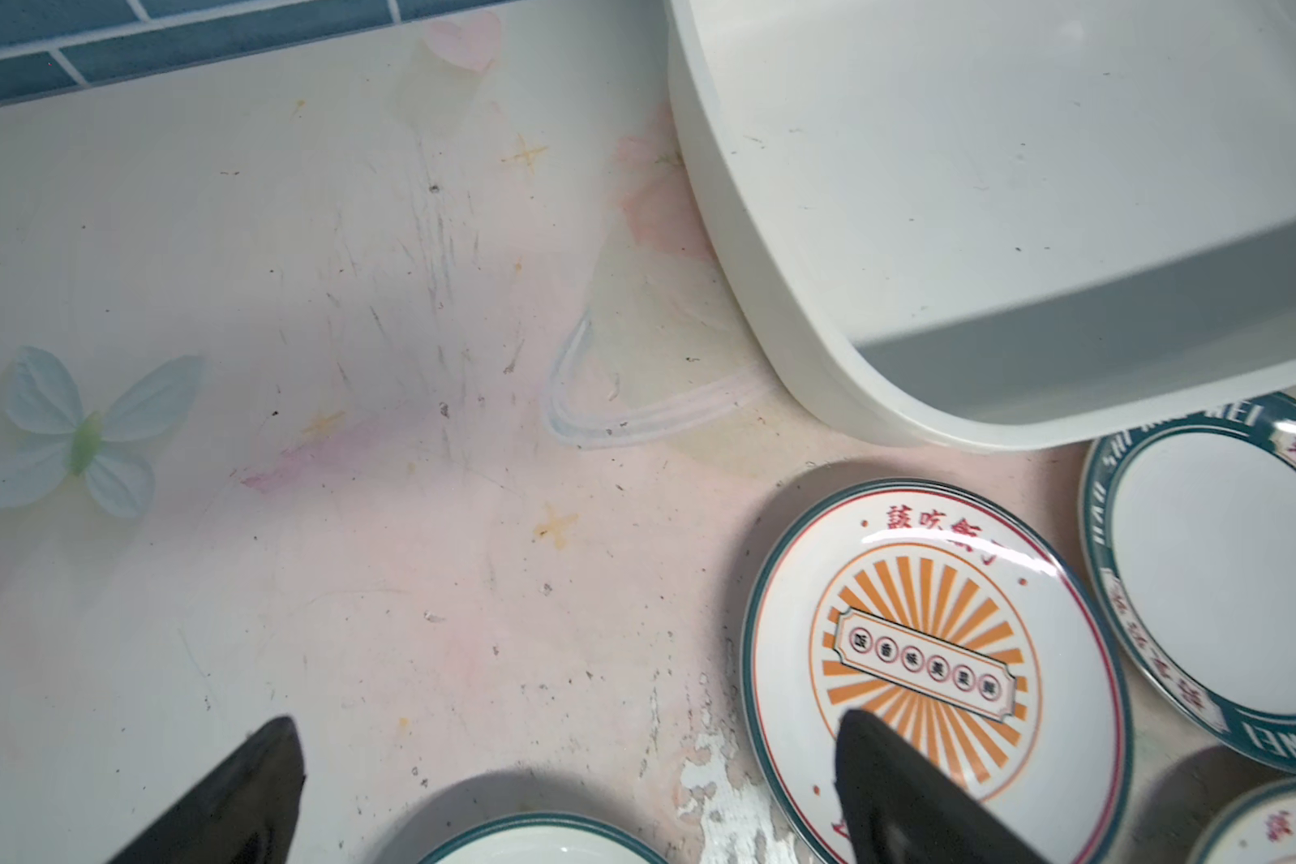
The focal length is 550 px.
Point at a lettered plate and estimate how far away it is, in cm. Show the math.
Pixel: (920, 615)
Endpoints: (742, 669), (1120, 673)
Size in pixels = √((1120 - 742)² + (673 - 669)²) = 378 px
Real size ≈ 18.0 cm
Depth = focal length × real size / size in pixels = 550 × 18.0 / 378 = 26.2 cm
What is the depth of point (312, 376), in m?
0.306
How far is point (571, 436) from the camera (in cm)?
29.7
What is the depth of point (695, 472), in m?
0.292
